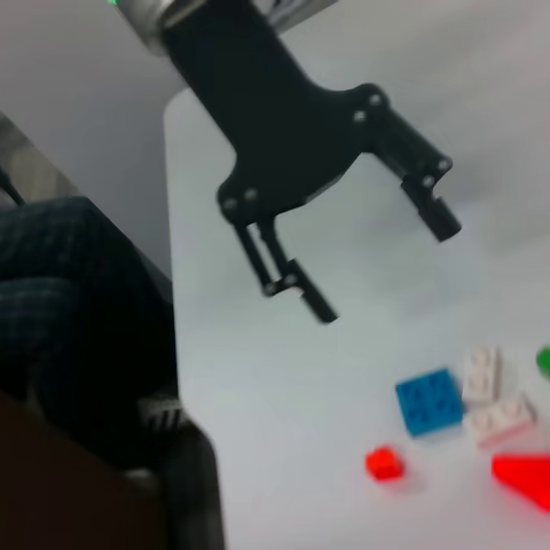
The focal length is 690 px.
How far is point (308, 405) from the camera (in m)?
0.426
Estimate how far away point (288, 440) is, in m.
0.419
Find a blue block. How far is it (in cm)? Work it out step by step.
Position in the image: (429, 401)
Opposite edges: (401, 412), (459, 393)
Size in pixels = sqrt((459 - 401)^2 + (412 - 393)^2) = 61 px
Physical size: about 3.3 cm
Distance from the camera = focal length * physical size / size in pixels = 690 * 3.3 / 61 = 37.3 cm
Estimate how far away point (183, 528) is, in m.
1.239
